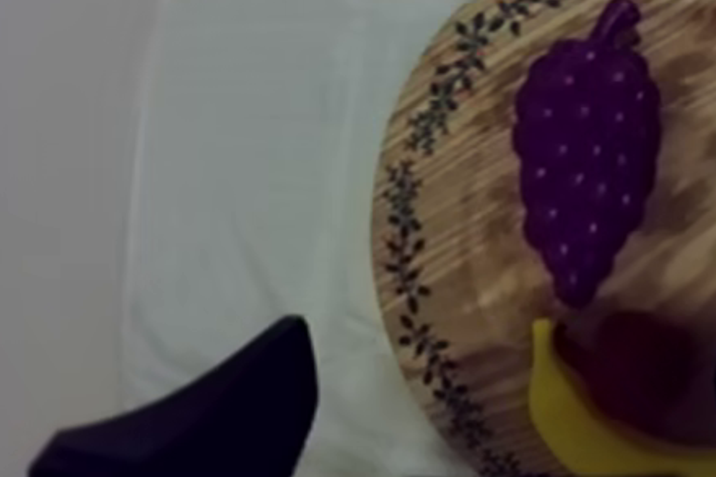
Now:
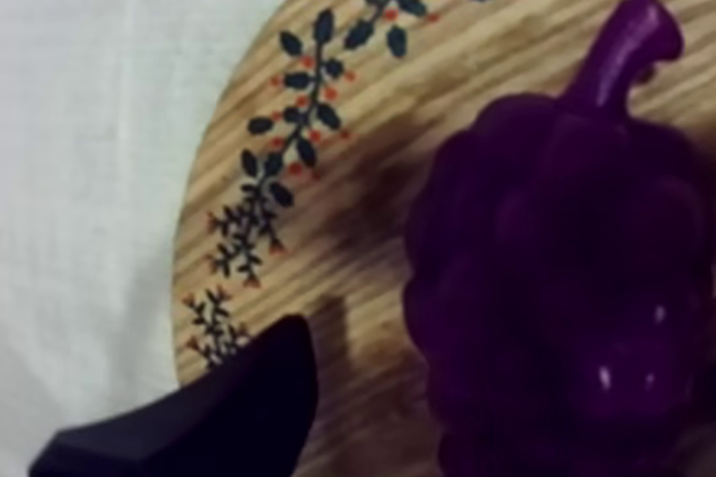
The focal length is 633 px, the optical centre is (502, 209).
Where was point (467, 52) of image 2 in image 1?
[548, 33]
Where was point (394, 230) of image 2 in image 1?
[509, 124]
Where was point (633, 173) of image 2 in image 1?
[606, 55]
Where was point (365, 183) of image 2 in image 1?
[496, 98]
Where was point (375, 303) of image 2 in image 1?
[496, 165]
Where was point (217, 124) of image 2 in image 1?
[418, 70]
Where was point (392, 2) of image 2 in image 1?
[513, 9]
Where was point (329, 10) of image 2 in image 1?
[481, 13]
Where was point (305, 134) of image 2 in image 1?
[466, 73]
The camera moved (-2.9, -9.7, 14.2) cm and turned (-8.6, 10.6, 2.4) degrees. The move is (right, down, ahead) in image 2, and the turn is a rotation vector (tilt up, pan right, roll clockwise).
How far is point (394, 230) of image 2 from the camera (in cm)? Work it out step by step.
Match in image 1: (509, 124)
Lens distortion: small
Without the rotation = (509, 124) rotated by (8.6, -10.6, -2.4) degrees = (383, 24)
Parallax in y = 24 - 230 = -206 px
Pixels from centre = 24 - 209 = -185 px
Depth = (focal length * move down - pixels from centre * move ahead) / parallax = (633 * (-9.7) - (-185) * 14.2) / (-206) = (-6140.1 - (-2627)) / (-206) = -3513.1 / (-206) = 17.1 cm
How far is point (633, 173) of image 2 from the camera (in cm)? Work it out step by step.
Match in image 1: (606, 55)
Lens distortion: small
Without the rotation = (606, 55) rotated by (8.6, -10.6, -2.4) degrees = (481, -50)
Parallax in y = -50 - 173 = -223 px
Pixels from centre = -50 - 209 = -259 px
Depth = (focal length * move down - pixels from centre * move ahead) / parallax = (633 * (-9.7) - (-259) * 14.2) / (-223) = (-6140.1 - (-3677.8)) / (-223) = -2462.3 / (-223) = 11.0 cm
